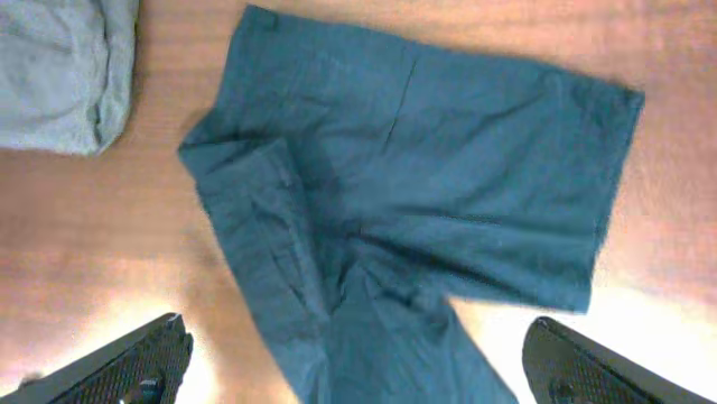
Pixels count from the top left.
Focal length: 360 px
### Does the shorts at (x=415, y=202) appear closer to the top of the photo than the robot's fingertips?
yes

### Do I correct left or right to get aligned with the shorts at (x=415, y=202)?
right

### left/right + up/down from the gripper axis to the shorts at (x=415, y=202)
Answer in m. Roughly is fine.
0.07 m to the right, 0.12 m down

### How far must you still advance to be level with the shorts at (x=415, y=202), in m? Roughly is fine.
about 0.33 m

